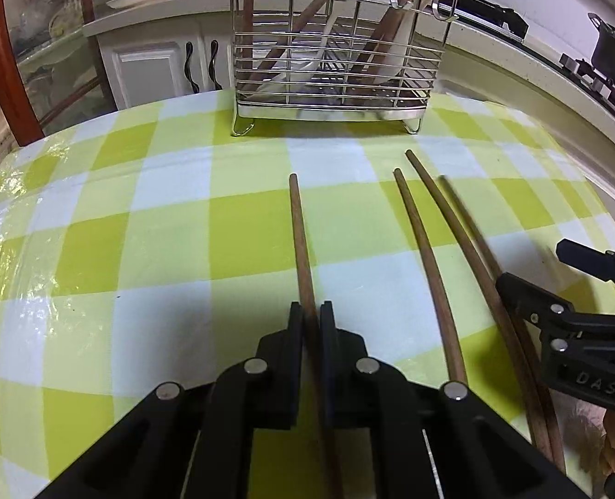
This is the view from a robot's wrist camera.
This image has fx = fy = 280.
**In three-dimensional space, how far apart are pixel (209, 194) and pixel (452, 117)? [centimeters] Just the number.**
26.4

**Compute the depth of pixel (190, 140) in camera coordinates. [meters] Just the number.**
0.203

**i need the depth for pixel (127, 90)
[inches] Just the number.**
22.5

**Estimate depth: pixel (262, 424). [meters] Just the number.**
0.067

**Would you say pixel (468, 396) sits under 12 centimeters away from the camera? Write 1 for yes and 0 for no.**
1

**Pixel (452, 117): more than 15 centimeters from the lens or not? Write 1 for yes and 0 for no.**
1

